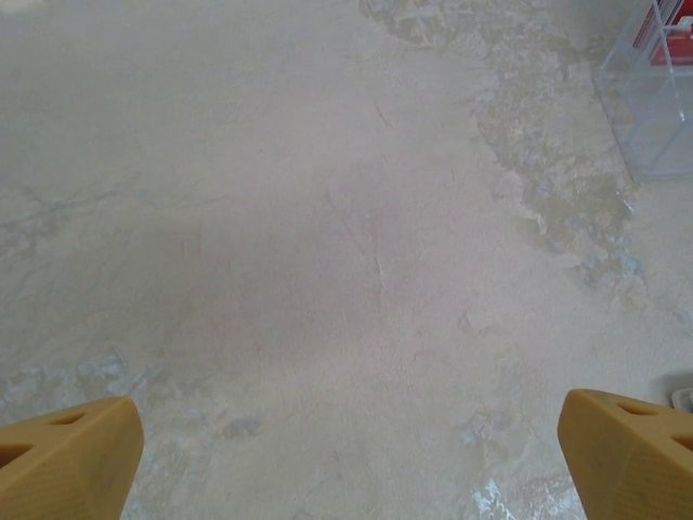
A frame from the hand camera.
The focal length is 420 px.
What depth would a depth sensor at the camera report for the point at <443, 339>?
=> Around 246 millimetres.
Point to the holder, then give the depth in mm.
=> <653, 118>, 322 millimetres
